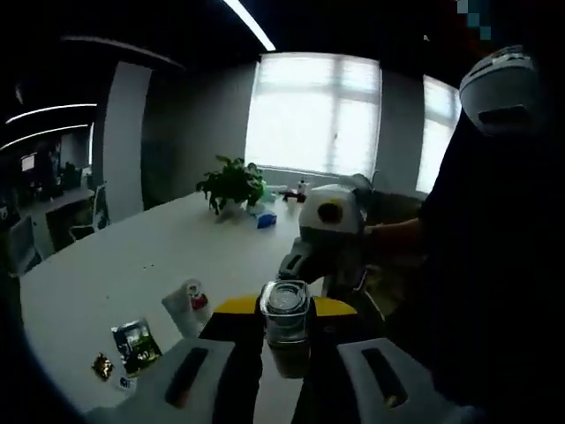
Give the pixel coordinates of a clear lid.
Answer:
(286, 299)

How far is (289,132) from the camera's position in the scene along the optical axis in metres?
2.379

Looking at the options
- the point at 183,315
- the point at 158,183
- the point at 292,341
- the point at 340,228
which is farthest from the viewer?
the point at 158,183

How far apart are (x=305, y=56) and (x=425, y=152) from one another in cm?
216.5

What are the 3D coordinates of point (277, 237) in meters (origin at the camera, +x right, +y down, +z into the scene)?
(-0.041, 0.122, 0.903)

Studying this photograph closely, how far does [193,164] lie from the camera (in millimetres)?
2757

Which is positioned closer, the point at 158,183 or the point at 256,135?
the point at 256,135

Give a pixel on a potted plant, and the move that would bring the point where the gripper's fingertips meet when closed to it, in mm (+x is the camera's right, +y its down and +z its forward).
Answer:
[231, 184], offset (-302, -207, 888)

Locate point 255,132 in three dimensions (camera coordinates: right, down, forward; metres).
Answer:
(-0.435, -1.141, 2.477)

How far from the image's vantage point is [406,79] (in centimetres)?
166.8

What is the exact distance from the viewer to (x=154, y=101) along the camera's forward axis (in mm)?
2596

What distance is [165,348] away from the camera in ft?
0.896

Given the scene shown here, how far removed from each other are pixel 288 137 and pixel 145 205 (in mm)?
3330

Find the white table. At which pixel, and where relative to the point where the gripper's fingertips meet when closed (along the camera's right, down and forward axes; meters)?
(132, 266), offset (-0.575, 0.154, 0.382)

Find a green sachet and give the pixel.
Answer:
(135, 343)

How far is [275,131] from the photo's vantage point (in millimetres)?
2416

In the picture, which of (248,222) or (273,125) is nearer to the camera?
(248,222)

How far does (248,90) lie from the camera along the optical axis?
2277 millimetres

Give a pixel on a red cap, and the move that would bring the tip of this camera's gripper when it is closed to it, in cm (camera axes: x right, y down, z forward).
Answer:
(201,301), offset (-16.2, 12.4, 18.4)

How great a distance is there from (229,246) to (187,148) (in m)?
2.686

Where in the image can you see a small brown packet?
(103,367)

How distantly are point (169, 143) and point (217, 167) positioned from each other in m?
1.209

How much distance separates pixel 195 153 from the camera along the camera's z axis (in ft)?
8.848
